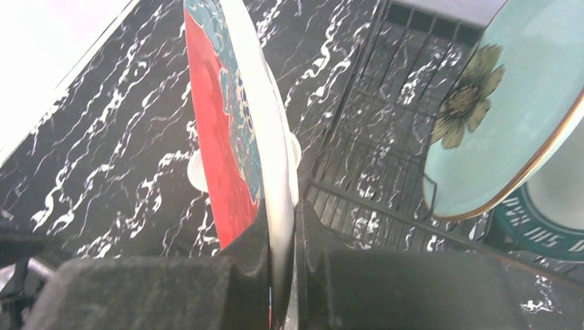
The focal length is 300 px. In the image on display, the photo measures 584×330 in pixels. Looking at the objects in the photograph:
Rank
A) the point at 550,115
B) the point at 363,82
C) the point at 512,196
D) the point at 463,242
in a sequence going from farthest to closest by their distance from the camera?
the point at 363,82 > the point at 463,242 > the point at 512,196 > the point at 550,115

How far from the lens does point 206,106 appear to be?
24.5cm

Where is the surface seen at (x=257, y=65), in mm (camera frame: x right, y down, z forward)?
(-12, -36, 105)

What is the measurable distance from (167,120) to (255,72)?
1.585ft

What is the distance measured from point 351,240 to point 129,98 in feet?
1.541

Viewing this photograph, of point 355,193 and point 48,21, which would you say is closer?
point 355,193

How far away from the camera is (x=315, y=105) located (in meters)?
0.539

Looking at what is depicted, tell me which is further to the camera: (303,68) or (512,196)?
(303,68)

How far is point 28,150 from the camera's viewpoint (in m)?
0.522

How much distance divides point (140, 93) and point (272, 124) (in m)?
0.540

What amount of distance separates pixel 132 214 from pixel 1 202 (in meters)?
0.228

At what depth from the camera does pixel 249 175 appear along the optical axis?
7.21 inches

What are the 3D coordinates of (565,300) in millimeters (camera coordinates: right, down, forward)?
(413, 201, 447)

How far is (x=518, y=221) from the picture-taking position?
0.249 m

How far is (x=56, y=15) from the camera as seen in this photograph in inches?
21.18

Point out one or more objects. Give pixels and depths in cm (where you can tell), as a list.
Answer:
- dish rack (372, 161): 50.9 cm
- teal band (534, 230)
- red plate (220, 141): 24.2 cm

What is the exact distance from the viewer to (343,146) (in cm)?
51.7

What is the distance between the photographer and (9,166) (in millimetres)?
515
